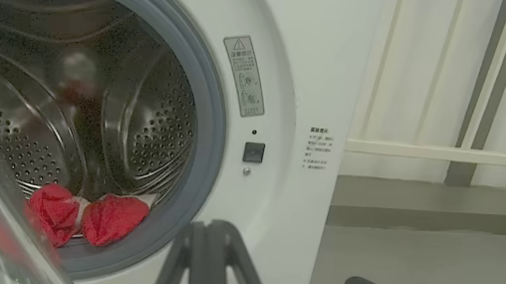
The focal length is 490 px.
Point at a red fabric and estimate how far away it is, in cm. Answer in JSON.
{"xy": [115, 214], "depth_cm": 55.8}
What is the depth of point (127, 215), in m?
0.556
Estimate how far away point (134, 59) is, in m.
0.765
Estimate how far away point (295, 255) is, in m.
0.540
